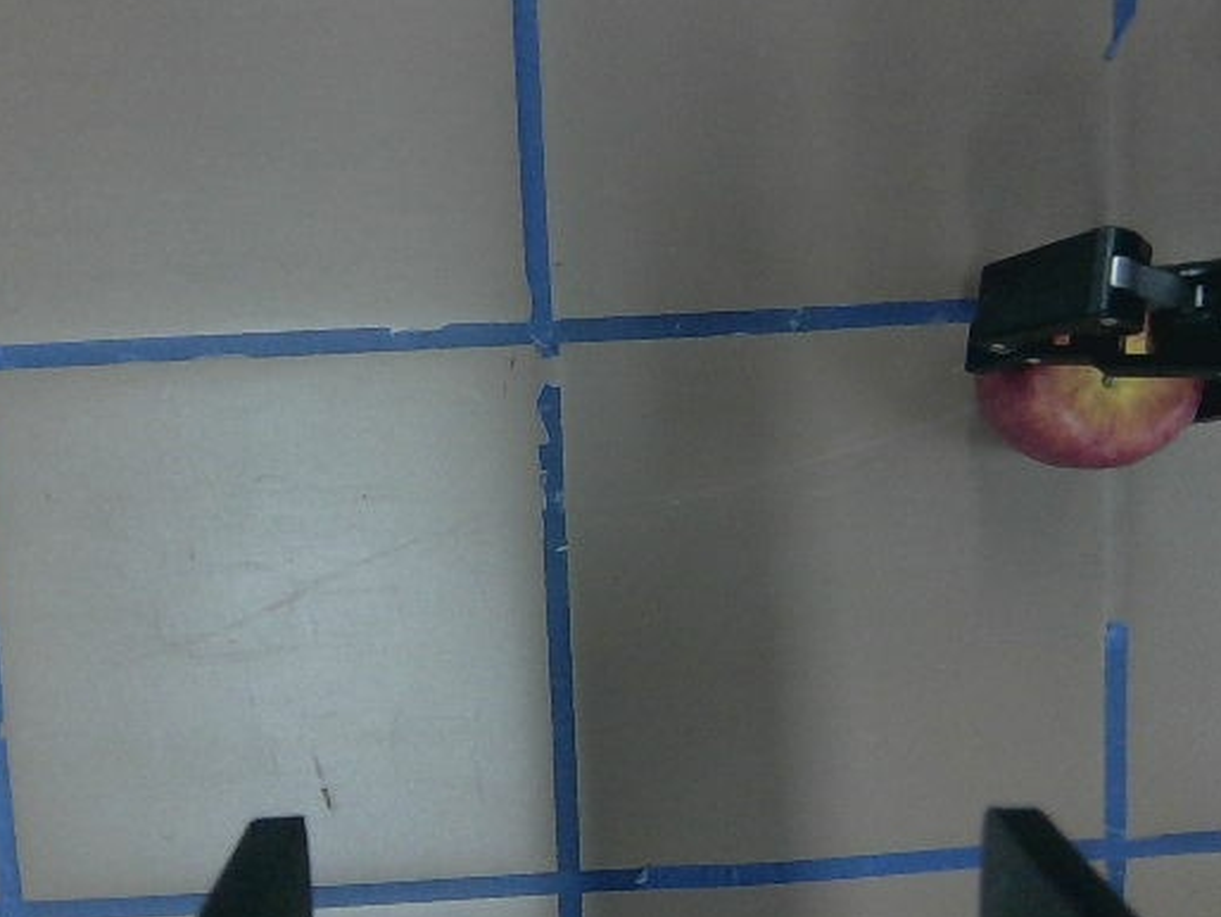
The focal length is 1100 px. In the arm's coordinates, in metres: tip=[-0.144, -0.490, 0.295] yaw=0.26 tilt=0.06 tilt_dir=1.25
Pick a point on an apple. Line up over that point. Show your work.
Apple: pixel (1065, 414)
Going straight down, the gripper lands at: (563, 534)
Error right in the picture ≈ 0.183 m
Error up in the picture ≈ 0.049 m
Picture right, in the arm's axes = (cos(yaw), sin(yaw)) = (cos(0.26), sin(0.26)) = (0.966, 0.257)
Picture up, in the arm's axes = (-sin(yaw), cos(yaw)) = (-0.257, 0.966)
Move = error right × picture right + error up × picture up = 0.183 × (0.966, 0.257) + 0.049 × (-0.257, 0.966) = (0.164, 0.094) m
Target = tip + move = (-0.144, -0.490) + (0.164, 0.094) = (0.020, -0.396) m
Length of the move = √(0.164² + 0.094²) = 0.189 m
Lined up before moving (within 0.02 m)? 0.189 ≥ 0.02, so no
